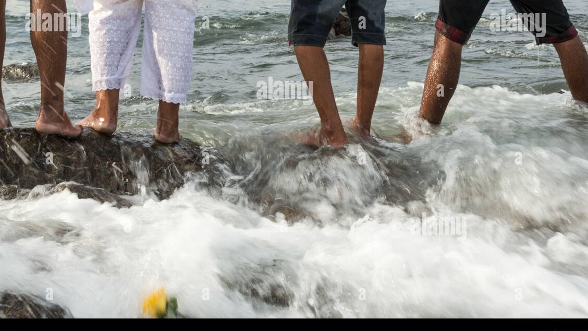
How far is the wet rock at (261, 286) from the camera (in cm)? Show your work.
Edge pixels: (220, 278), (291, 278)
Actual size ≈ 26.3 cm
Size in pixels = 291 - 220 = 71 px
Focal length ≈ 600 px
Depth = focal length · actual size / size in pixels = 600 · 26.3 / 71 = 222.3 cm
